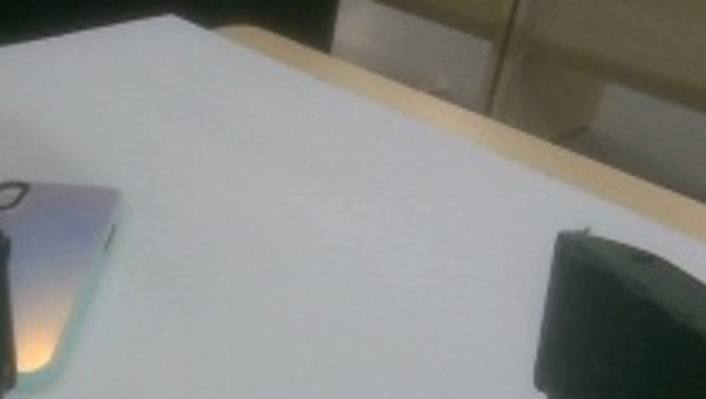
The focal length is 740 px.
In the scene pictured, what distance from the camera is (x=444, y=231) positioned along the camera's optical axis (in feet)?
1.36

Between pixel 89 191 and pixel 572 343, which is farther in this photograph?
pixel 89 191

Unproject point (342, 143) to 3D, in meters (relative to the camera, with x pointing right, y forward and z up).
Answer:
(-0.009, 0.493, 0.036)

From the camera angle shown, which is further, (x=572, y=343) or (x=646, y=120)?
(x=646, y=120)

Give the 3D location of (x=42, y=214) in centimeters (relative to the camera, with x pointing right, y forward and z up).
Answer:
(-16.3, 36.5, -0.8)

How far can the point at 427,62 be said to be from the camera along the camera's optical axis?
258.2cm

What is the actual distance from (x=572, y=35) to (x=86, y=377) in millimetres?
1688

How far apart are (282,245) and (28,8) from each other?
3.640ft

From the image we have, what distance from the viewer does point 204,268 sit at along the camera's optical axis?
0.35 meters

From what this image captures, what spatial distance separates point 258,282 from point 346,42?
252.2 centimetres

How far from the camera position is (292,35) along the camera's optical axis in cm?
165.2

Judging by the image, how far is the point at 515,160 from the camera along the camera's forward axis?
502 mm

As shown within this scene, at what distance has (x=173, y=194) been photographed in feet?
1.33

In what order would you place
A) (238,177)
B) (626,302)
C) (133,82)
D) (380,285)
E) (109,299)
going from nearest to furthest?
(626,302) → (109,299) → (380,285) → (238,177) → (133,82)

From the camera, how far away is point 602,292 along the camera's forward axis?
9.4cm

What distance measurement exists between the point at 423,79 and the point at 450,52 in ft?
0.44

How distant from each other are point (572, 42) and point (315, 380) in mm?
1640

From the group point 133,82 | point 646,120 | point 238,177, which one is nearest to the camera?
point 238,177

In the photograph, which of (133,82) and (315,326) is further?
(133,82)

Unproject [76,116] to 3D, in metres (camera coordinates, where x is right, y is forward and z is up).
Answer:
(-0.185, 0.468, 0.056)

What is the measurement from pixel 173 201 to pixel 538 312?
0.20 metres

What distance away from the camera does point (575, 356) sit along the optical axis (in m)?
0.10

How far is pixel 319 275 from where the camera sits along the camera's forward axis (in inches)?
14.15
